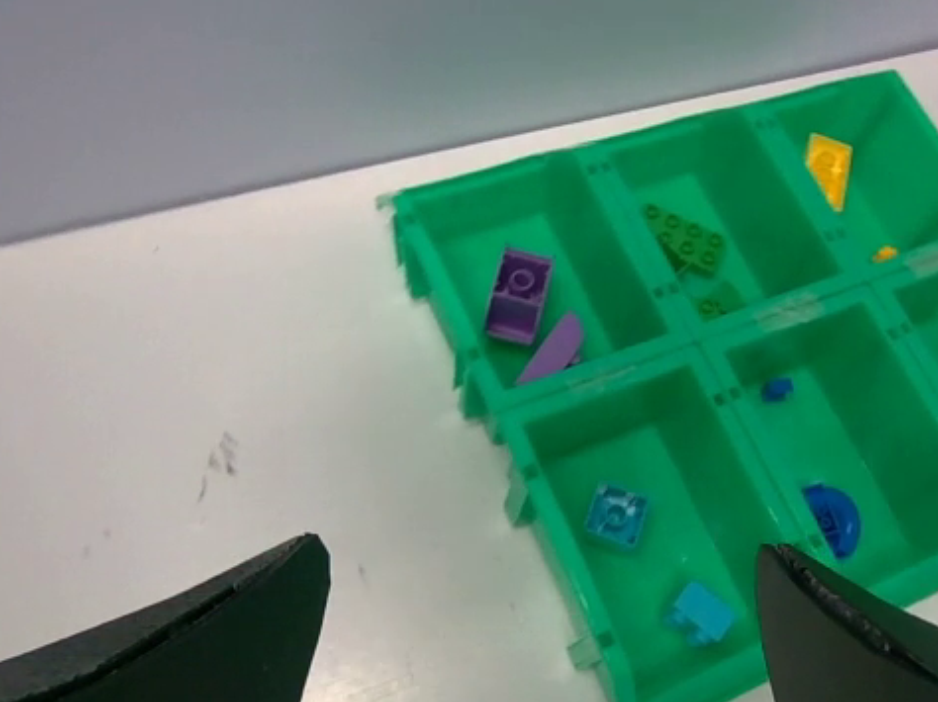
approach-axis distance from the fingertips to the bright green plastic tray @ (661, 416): 24.3 cm
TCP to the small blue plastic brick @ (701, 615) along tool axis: 12.3 cm
